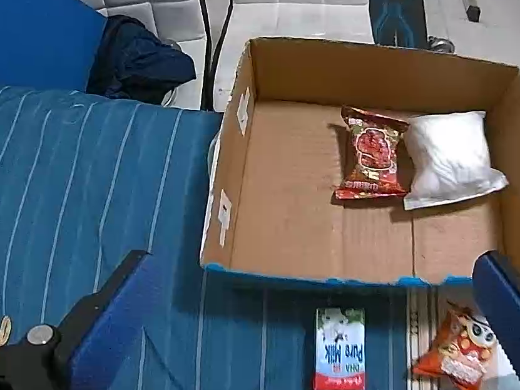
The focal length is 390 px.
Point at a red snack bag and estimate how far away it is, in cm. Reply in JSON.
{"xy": [373, 154], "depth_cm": 43.3}
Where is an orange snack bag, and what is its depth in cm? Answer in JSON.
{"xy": [459, 354], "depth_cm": 34.0}
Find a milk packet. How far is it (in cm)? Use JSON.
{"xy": [340, 350], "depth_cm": 33.5}
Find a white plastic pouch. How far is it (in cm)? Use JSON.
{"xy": [453, 159], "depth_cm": 39.6}
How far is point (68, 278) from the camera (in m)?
0.358
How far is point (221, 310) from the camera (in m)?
0.368
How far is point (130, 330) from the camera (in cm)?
8.5
